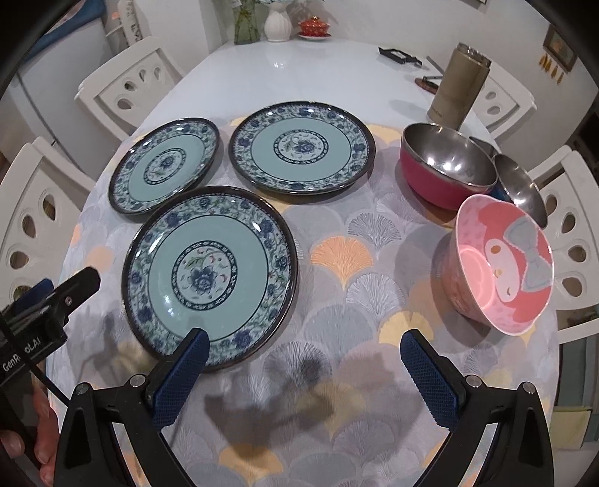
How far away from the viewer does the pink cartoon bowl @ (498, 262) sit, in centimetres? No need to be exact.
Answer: About 20 cm.
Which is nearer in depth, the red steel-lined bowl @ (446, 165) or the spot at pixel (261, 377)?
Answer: Going with the spot at pixel (261, 377).
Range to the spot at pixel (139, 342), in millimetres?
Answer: Roughly 159 mm.
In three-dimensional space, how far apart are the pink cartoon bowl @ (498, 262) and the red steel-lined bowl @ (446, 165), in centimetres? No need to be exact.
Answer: About 14 cm apart.
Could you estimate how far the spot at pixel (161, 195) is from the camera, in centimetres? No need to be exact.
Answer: Around 23 cm.
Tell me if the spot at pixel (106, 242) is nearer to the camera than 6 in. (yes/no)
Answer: no
